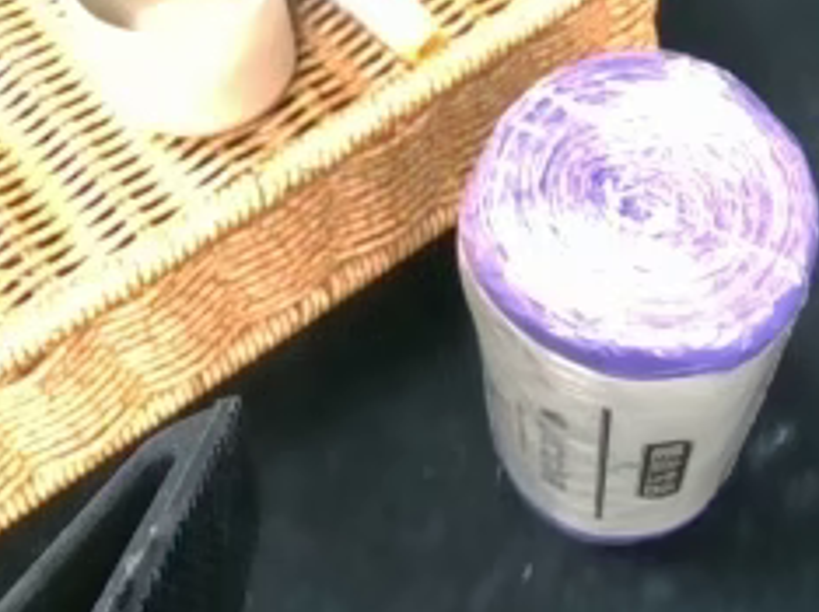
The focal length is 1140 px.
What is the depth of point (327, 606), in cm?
28.6
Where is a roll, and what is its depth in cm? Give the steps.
Location: (642, 218)
Edges: (460, 222), (779, 356)
Apparent span = sqrt((779 - 460)^2 + (356 - 222)^2) = 346 px
Real span: about 6.1 cm
Depth = focal length * real span / apparent span = 1140 * 6.1 / 346 = 20.1 cm
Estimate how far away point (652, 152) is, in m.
0.201
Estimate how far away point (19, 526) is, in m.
0.289
